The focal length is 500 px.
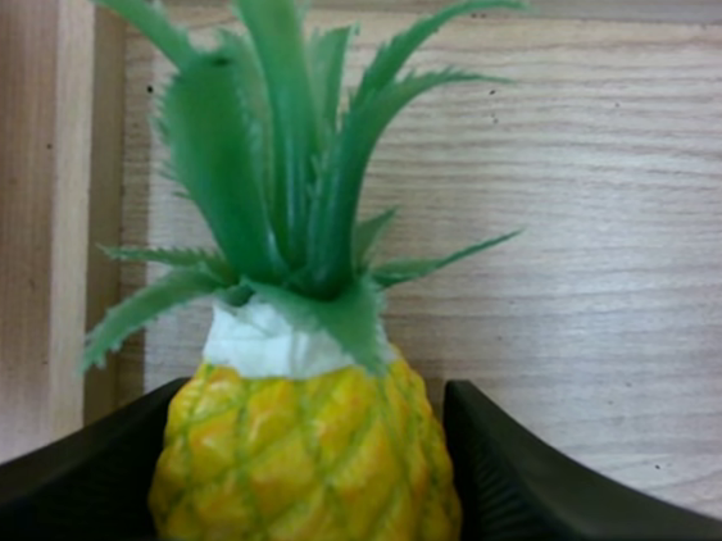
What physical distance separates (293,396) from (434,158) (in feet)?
0.24

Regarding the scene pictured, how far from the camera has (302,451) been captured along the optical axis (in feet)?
0.25

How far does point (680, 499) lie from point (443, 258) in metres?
0.09

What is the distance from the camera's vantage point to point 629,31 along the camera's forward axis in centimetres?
12.7

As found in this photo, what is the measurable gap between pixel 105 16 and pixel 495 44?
0.316 feet

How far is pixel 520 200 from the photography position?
128 millimetres

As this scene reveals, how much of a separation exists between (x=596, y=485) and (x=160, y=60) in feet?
0.44

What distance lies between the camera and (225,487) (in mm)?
77

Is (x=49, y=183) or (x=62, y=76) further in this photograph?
(x=49, y=183)

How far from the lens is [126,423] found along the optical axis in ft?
0.30

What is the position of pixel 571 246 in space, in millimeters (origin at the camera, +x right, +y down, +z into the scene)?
(55, -6, 128)

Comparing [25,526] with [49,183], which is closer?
[25,526]

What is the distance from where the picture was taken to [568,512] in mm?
59

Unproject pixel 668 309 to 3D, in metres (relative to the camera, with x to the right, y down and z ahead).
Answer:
(0.082, 0.010, 0.128)

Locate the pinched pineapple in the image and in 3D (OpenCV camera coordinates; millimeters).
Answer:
[305, 467], at (-8, 30, 75)

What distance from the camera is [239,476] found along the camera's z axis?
0.250ft

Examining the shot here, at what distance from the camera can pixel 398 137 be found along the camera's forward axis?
0.13 metres

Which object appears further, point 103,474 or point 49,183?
point 49,183
